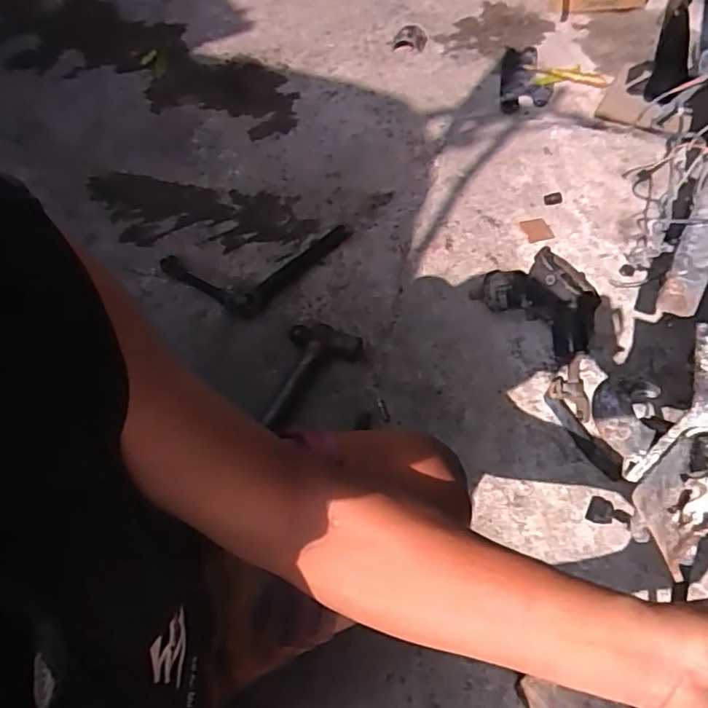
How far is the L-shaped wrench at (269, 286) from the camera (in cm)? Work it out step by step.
Edge pixels: (160, 267), (351, 233)
Physical span across the line of sight ≈ 33.9 cm
Span in the image = √((351 - 160)² + (267 - 233)²) = 194 px
Focal length ≈ 570 px
Depth = focal length · physical span / span in the image = 570 · 33.9 / 194 = 99.6 cm
